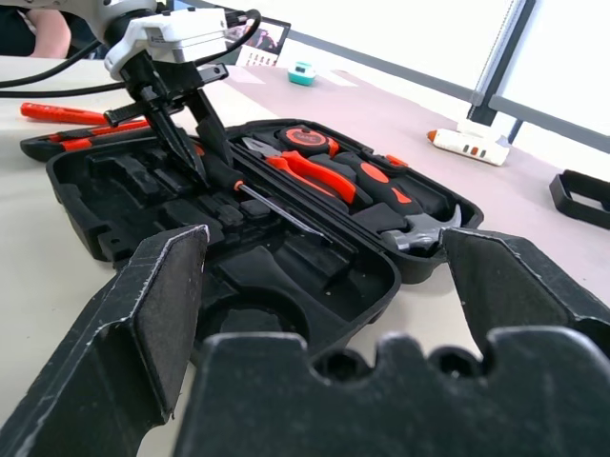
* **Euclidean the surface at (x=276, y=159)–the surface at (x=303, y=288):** 6.1 inches
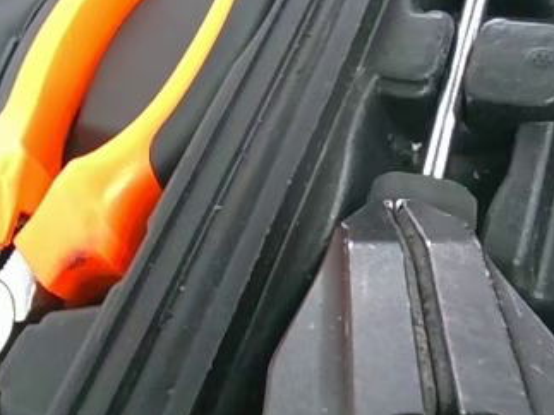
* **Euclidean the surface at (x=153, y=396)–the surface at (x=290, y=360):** 1.4 inches
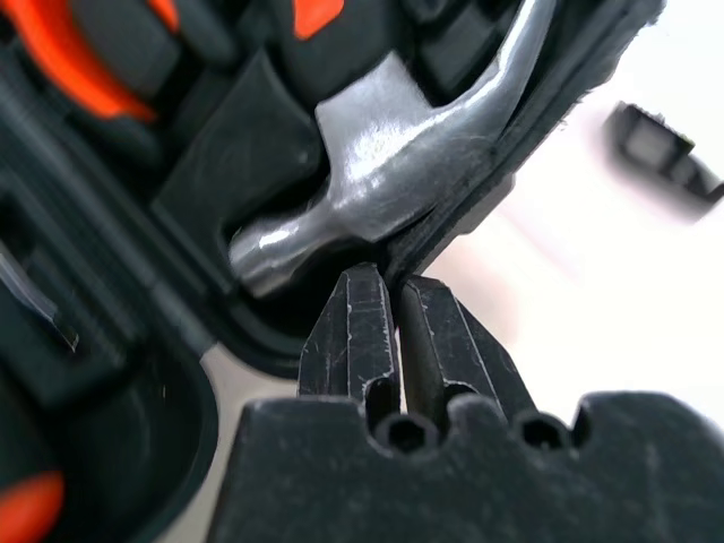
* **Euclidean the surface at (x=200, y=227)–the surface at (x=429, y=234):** 2.8 inches
